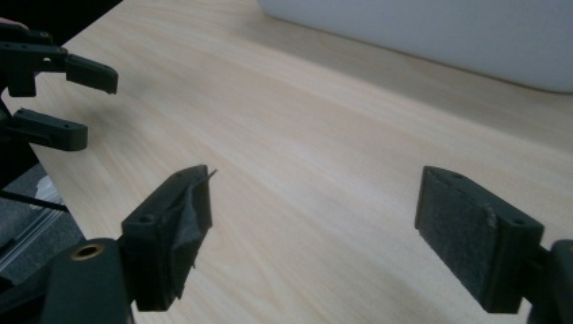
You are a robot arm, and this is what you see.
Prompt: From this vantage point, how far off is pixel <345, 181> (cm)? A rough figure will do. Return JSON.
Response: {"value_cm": 18}

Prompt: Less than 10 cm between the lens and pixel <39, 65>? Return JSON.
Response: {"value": false}

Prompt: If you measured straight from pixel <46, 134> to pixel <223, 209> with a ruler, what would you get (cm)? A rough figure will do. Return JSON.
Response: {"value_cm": 14}

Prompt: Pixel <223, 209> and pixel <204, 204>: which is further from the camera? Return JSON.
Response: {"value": "pixel <223, 209>"}

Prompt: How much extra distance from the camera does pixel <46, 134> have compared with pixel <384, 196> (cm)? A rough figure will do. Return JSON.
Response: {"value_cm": 3}

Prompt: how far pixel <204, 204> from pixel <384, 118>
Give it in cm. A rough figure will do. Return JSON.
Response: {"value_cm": 15}

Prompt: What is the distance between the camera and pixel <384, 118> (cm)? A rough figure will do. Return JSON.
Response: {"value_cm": 20}

